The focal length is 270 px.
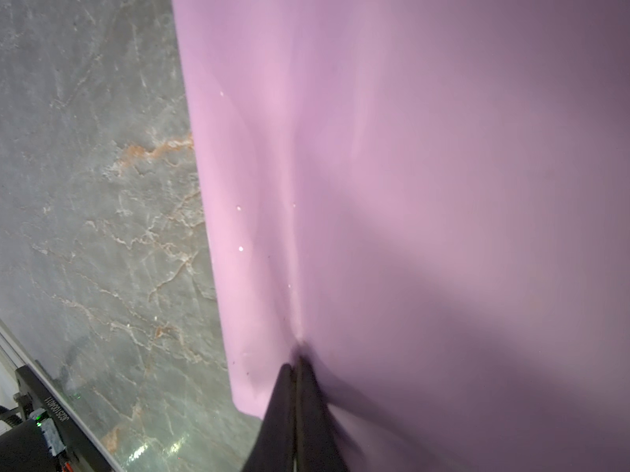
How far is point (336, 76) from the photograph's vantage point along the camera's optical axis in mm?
65

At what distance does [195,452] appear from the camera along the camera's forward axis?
0.484 feet

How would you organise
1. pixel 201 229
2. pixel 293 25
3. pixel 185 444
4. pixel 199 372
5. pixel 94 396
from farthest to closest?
pixel 94 396
pixel 185 444
pixel 199 372
pixel 201 229
pixel 293 25

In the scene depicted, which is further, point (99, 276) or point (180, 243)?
point (99, 276)

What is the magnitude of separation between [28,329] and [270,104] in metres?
0.375

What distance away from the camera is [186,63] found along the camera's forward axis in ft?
0.293

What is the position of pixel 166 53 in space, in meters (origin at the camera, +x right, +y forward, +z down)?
(-0.055, 0.092, -0.064)

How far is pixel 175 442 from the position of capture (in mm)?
157

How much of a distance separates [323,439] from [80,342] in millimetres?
236

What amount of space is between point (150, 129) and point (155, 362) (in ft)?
0.392

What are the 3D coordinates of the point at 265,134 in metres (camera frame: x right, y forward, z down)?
(-0.015, 0.080, -0.029)

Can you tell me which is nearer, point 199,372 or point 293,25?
point 293,25

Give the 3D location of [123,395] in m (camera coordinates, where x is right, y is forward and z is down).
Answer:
(-0.136, 0.181, 0.106)

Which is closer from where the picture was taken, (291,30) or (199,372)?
(291,30)

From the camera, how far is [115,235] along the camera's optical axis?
0.139 metres

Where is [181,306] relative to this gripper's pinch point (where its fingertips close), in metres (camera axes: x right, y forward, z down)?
(-0.055, 0.028, -0.016)

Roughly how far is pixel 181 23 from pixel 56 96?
0.371 ft

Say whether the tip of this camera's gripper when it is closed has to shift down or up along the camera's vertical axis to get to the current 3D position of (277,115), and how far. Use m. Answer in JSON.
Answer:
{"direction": "up", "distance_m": 0.080}

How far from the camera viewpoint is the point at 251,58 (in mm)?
75

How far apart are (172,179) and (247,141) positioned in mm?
45

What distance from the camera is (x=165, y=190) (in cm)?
11.0

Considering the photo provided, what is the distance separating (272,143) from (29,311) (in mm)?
344

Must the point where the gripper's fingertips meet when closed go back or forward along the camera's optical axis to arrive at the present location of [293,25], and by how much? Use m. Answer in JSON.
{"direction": "back", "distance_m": 0.029}

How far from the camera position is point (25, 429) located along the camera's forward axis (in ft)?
0.806

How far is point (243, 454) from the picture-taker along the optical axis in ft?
0.413

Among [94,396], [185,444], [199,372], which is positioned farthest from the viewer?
[94,396]

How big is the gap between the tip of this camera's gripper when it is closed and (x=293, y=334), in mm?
14
